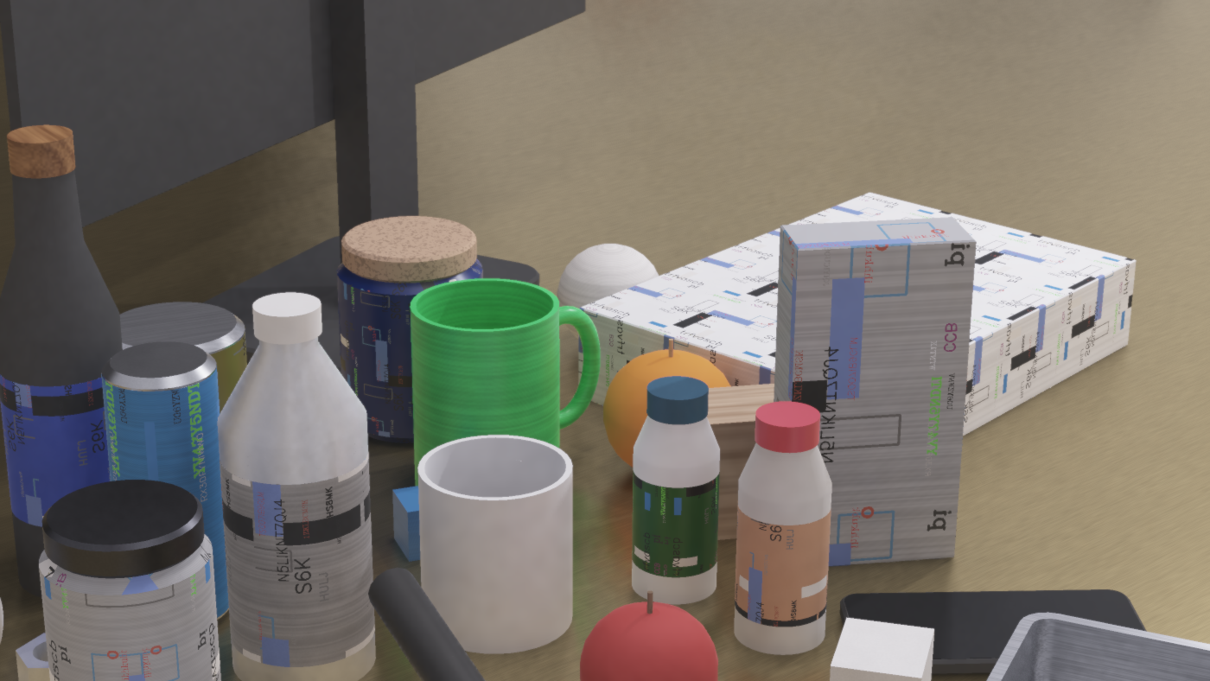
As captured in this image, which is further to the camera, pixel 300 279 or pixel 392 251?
pixel 300 279

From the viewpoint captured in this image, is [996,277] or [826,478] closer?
[826,478]

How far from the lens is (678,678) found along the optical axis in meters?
0.97

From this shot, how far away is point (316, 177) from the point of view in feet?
5.76

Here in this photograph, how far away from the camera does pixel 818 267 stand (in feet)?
3.58

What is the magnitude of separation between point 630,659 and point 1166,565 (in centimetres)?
33.4

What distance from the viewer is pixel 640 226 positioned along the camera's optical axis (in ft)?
5.42

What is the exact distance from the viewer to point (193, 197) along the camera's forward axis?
1709 mm

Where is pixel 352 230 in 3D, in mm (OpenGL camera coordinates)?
(-145, 63, -1293)

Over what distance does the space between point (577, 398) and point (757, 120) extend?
0.70 meters

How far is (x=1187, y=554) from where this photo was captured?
3.834ft

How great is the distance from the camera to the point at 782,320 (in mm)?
1124

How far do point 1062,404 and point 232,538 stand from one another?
555 millimetres

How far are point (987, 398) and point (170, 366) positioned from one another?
0.50 meters

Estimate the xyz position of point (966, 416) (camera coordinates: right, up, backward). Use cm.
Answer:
(20.9, -4.4, -130.2)

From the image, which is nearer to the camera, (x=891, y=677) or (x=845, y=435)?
(x=891, y=677)

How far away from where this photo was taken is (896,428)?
1.13 meters
